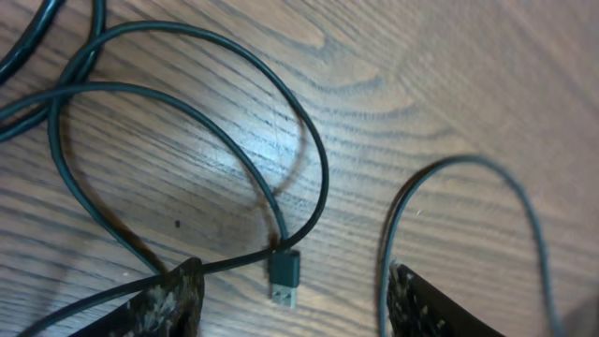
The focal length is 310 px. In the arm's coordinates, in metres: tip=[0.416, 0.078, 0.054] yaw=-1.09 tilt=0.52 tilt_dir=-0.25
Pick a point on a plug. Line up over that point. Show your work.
Plug: pixel (284, 262)
Going straight down, the gripper lands at: (255, 227)
Error right in the image ≈ 0.013 m
Error up in the image ≈ -0.017 m
Image right, in the arm's axes = (cos(yaw), sin(yaw)) = (cos(-1.09), sin(-1.09)) = (0.462, -0.887)
Image up, in the arm's axes = (-sin(yaw), cos(yaw)) = (0.887, 0.462)
Move = error right × image right + error up × image up = 0.013 × (0.462, -0.887) + (-0.017) × (0.887, 0.462) = (-0.009, -0.019) m
Target = tip + move = (0.416, 0.078) + (-0.009, -0.019) = (0.407, 0.059) m
Length of the move = √((-0.009)² + (-0.019)²) = 0.021 m
Lined up already (within 0.02 m)? 0.021 ≥ 0.02, so no
